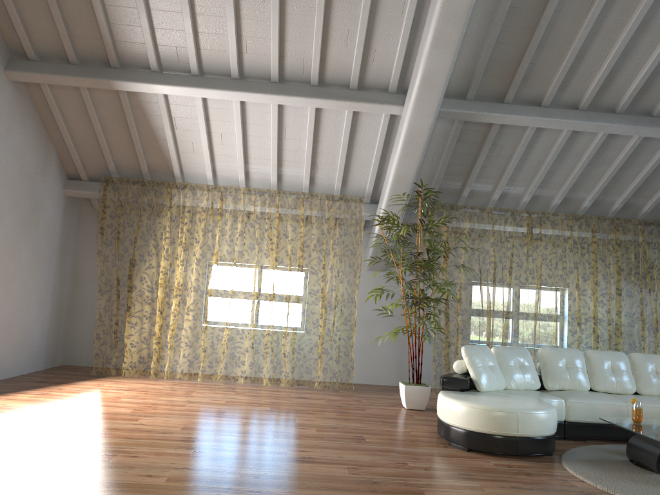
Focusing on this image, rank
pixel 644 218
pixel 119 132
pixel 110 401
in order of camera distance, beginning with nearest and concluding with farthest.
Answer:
pixel 110 401, pixel 119 132, pixel 644 218

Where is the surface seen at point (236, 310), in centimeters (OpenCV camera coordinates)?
(-248, 168, 1513)

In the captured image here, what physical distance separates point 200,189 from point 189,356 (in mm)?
4574

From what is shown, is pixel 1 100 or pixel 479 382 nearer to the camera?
pixel 479 382

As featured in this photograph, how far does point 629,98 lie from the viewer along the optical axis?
20.3 feet

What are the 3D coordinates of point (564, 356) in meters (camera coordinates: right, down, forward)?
(2.35, 1.09, 5.72)

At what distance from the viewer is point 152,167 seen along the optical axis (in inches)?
297

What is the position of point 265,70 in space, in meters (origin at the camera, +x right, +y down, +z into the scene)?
(-0.69, -1.90, 6.13)

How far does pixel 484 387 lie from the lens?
5113 millimetres

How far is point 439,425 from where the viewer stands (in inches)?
190

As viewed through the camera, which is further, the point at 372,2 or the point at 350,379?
the point at 350,379

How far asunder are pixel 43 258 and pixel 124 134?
188 cm

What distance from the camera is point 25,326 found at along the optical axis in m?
6.84

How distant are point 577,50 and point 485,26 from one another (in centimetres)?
98

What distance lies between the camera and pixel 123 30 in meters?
5.78

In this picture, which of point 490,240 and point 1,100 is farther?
point 490,240

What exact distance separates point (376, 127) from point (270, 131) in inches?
50.4

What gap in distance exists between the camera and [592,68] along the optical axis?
5.96m

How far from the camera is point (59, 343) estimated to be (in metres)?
7.88

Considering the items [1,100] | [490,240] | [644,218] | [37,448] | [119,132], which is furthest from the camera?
[490,240]

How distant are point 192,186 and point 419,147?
10989 millimetres

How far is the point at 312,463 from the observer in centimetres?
378

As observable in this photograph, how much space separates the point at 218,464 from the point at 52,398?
105 inches
